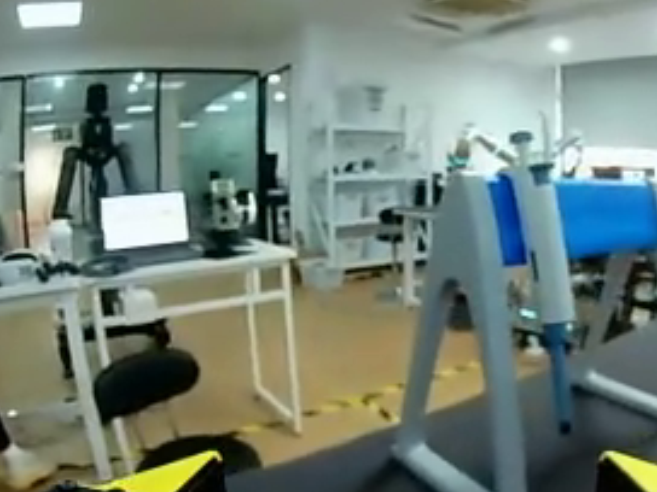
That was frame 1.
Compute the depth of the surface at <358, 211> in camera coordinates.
504 centimeters
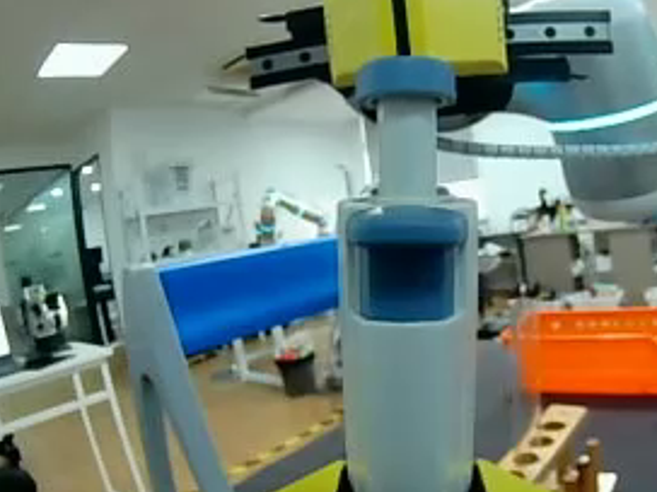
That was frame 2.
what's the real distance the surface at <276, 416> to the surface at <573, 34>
299 centimeters
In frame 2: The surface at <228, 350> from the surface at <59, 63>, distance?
304 centimeters
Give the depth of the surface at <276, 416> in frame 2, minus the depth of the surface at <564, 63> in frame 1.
-298 centimeters
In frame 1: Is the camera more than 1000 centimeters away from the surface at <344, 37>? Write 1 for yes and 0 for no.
0
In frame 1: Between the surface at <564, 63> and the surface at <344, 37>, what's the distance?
307 centimeters
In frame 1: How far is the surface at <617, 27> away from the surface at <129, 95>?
516 centimeters
